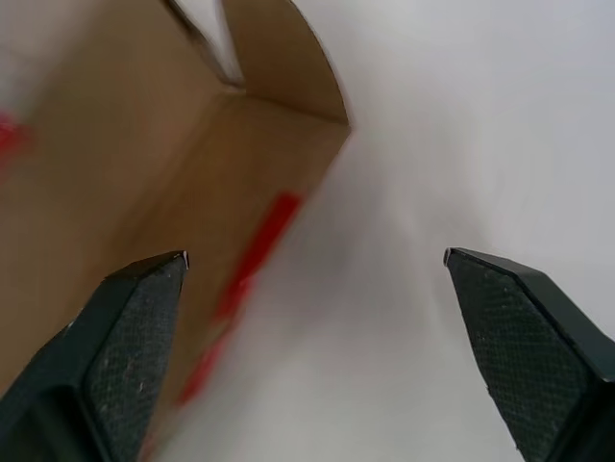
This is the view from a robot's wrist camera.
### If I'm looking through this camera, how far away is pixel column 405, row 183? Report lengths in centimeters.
The camera is 13.1 centimeters from pixel column 405, row 183.

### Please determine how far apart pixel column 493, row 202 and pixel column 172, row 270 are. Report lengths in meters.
Approximately 0.101 meters.

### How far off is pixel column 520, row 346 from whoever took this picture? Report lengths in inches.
I'd estimate 2.8 inches.

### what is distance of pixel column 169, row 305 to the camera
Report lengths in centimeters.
I'd say 8.7 centimeters.

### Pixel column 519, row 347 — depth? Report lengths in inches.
I'd estimate 2.8 inches.

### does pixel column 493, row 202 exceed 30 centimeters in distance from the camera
No

